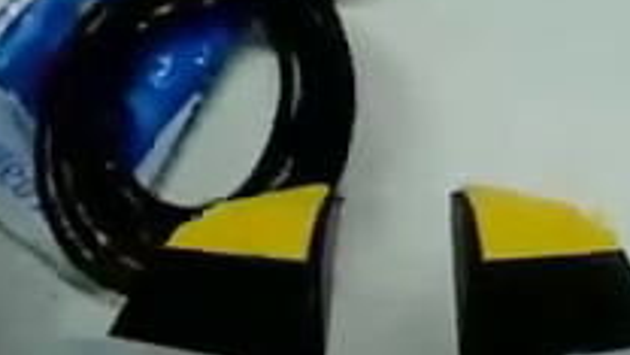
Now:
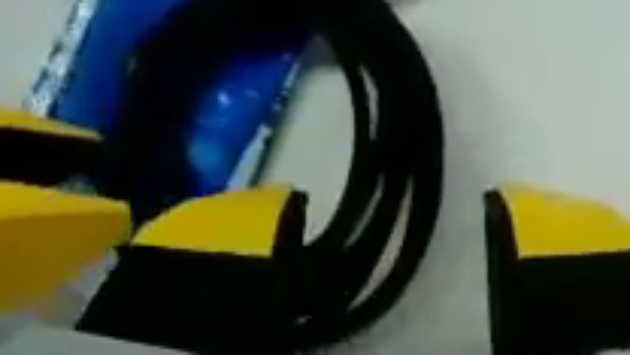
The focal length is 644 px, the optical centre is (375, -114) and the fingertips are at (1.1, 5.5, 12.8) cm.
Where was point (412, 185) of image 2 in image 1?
[323, 166]
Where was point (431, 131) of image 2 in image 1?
[345, 117]
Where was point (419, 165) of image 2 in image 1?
[330, 146]
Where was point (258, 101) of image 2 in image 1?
[196, 71]
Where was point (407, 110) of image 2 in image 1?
[326, 96]
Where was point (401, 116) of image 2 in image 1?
[319, 101]
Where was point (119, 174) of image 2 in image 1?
[60, 118]
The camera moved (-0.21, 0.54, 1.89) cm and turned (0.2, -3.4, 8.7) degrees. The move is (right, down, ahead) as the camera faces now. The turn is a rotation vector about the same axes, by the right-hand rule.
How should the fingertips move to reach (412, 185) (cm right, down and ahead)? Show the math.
Same point in image 1: (323, 166)
Lens distortion: significant, but it mostly cancels in the depth
With the camera's turn undone = (323, 166) rotated by (-0.2, 3.4, -8.7) degrees = (404, 170)
Shift in y = 170 − 185 = -15 px
Pixels from centre = 170 − (-114) = 284 px
Depth = (focal length × move down − pixels from centre × move ahead) / shift = (644 × 0.54 − 284 × 1.89) / (-15) = (347.76 − 536.76) / (-15) = -189 / (-15) = 12.6 cm
Right of the camera ≈ 0.8 cm
Down from the camera ≈ 6.4 cm
Offset = (right, down, depth) − fingertips = (0.8, 6.4, 12.6) − (1.1, 5.5, 12.8) = (-0.3, 0.9, -0.2) cm
Would closing now pinch that exact spot? yes
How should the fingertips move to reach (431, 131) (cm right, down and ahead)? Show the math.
Same point in image 1: (345, 117)
Lens distortion: too large to triangulate
Estimated depth ≈ 13.6 cm
Right of the camera ≈ 1.3 cm
Down from the camera ≈ 5.5 cm
Offset = (right, down, depth) − fingertips = (1.3, 5.5, 13.6) − (1.1, 5.5, 12.8) = (0.2, 0.0, 0.8) cm
Would closing now pinch that exact spot? maybe
